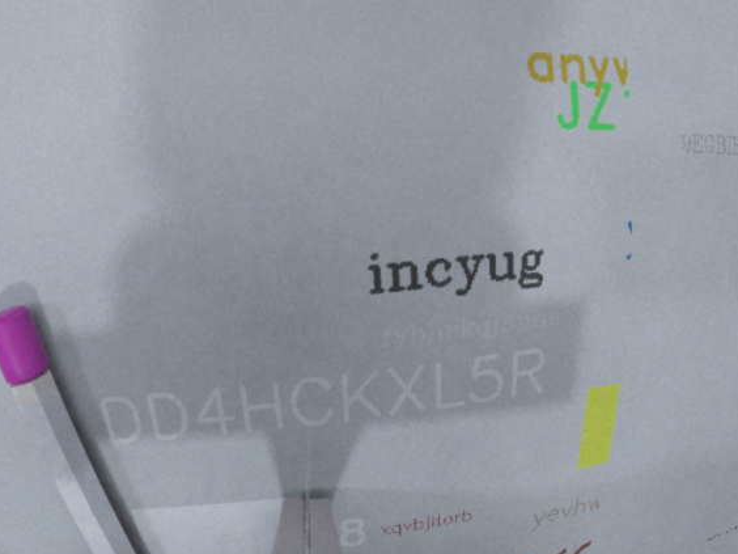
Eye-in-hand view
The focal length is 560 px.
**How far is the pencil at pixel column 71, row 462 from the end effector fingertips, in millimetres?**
50 millimetres

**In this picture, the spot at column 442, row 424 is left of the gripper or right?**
right

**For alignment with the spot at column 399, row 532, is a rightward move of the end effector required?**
yep

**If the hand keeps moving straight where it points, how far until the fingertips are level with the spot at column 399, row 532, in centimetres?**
0.6 centimetres

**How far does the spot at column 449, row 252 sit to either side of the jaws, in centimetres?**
right 2.7 centimetres

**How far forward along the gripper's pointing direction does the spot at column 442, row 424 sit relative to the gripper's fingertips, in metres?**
0.006 metres

